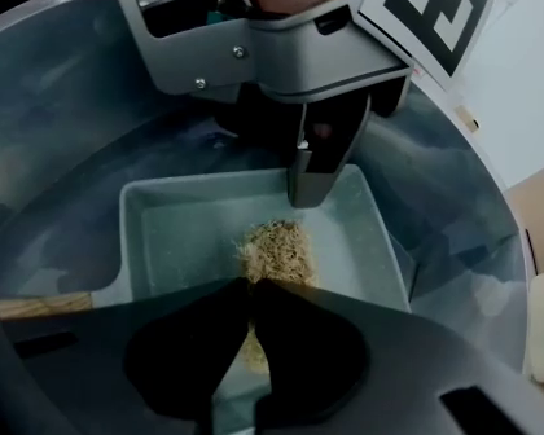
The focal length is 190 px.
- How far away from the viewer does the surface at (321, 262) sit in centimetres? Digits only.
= 17.7
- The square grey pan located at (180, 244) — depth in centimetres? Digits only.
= 13.5
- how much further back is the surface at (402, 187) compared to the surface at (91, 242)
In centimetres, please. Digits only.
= 7.0
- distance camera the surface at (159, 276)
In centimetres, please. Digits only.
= 12.4
